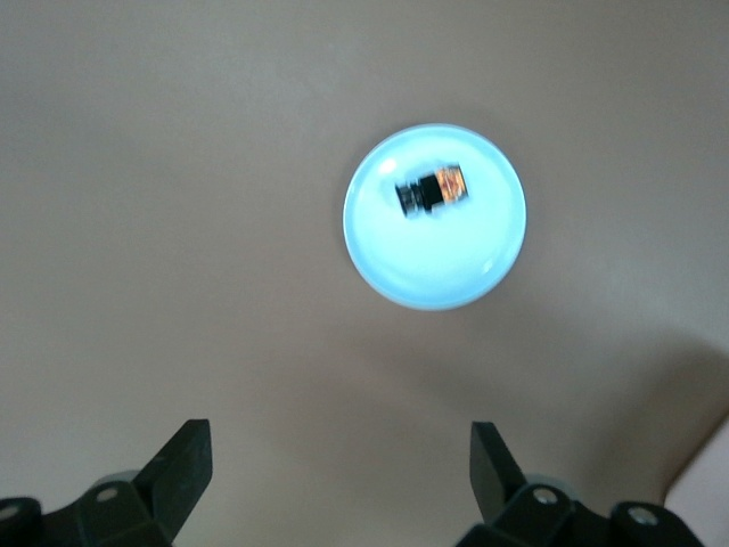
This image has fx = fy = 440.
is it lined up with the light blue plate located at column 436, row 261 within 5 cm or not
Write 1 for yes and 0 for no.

0

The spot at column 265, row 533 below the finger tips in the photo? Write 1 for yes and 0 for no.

1

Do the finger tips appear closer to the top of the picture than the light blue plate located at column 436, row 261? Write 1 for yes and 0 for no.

0

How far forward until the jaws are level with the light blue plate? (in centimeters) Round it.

Around 32 cm

